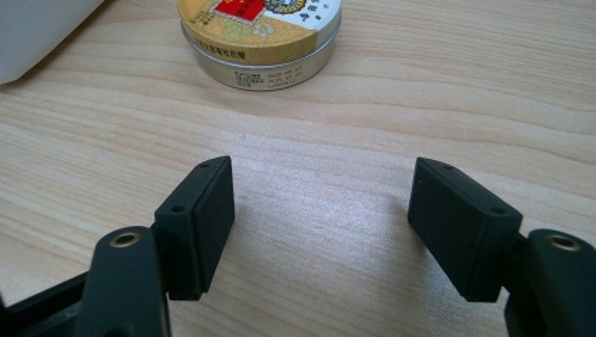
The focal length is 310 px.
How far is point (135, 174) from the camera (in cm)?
11.5
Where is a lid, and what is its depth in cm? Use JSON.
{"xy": [250, 31], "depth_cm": 11.9}
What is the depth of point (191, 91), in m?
0.14
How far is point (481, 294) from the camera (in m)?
0.07
